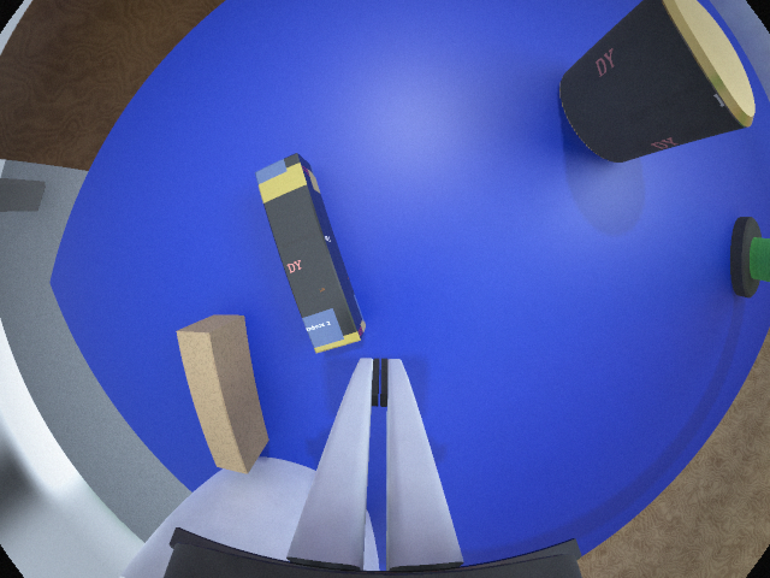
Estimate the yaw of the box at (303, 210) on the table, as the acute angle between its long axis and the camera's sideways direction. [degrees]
71°
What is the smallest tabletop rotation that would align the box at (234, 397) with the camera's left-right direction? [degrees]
88°
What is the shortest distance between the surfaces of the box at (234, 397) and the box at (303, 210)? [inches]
1.8 inches
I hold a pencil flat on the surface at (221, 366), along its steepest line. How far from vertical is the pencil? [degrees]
1°
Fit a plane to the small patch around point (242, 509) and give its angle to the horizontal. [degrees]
85°
